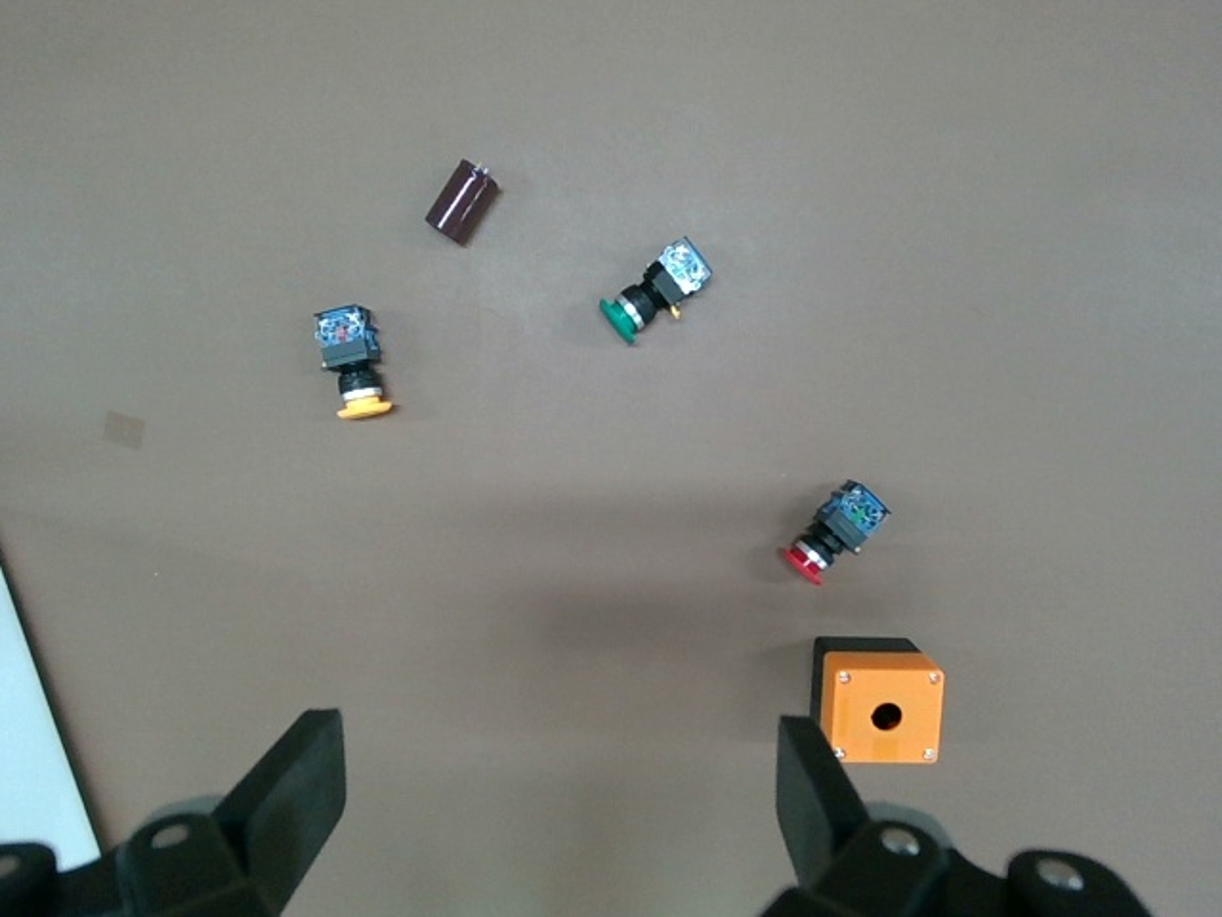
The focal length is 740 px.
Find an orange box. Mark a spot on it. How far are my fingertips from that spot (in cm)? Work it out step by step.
Where the fingertips would meet: pixel (567, 730), depth ≈ 16.4 cm
Orange box: pixel (875, 688), depth ≈ 52.2 cm
Forward = object depth - fingertip depth = 52.2 - 16.4 = 35.8 cm
Right of the fingertips ≈ 19.5 cm
Down from the fingertips ≈ 10.1 cm
Straight-line distance = √(forward² + right² + down²) = √(35.8² + 19.5² + 10.1²) = 42.0 cm
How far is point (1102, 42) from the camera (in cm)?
51.6
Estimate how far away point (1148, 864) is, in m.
0.604
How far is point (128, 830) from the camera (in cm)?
62.1
